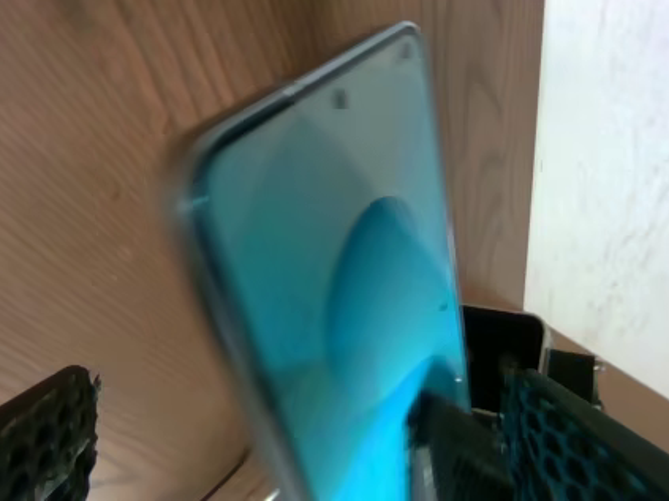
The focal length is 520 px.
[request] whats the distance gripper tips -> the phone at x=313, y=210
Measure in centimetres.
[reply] 3.9 cm.
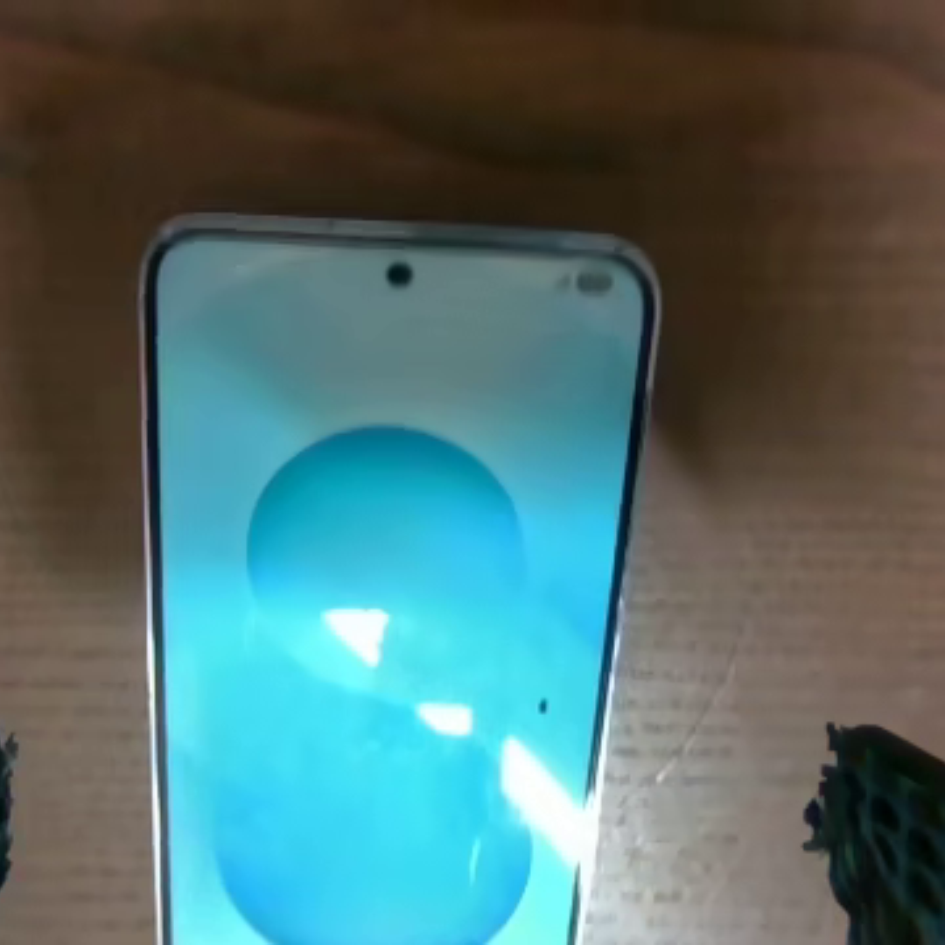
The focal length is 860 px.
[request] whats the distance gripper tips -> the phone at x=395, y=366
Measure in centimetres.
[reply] 5.2 cm.
